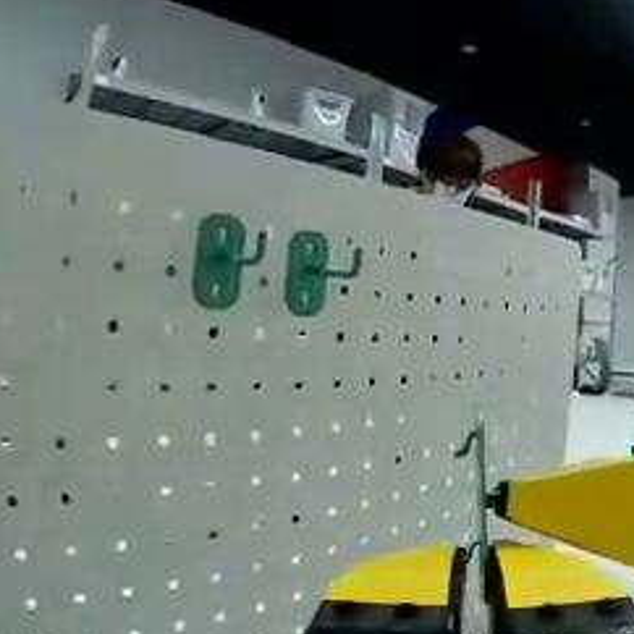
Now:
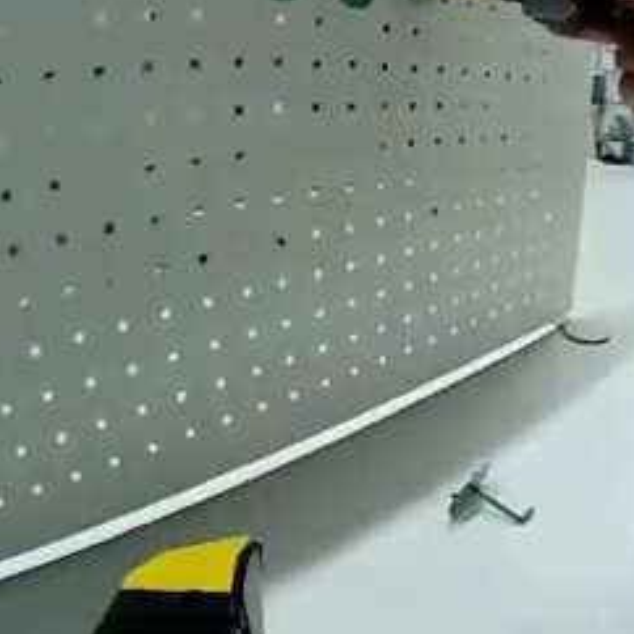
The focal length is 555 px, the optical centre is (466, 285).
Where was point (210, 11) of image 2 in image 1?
[132, 323]
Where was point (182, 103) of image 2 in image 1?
[100, 430]
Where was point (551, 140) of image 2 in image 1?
[527, 433]
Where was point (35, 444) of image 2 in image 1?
out of view
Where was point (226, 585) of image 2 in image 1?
on the gripper
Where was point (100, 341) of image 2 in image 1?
out of view
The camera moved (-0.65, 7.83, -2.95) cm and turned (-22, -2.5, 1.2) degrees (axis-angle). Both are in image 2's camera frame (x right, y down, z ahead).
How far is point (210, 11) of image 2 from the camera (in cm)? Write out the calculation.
In image 1: (132, 323)
Lens distortion: too large to triangulate
Estimated depth ~ 23.8 cm
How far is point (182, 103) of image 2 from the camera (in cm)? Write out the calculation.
In image 1: (100, 430)
Lens distortion: too large to triangulate
Estimated depth ~ 24.3 cm
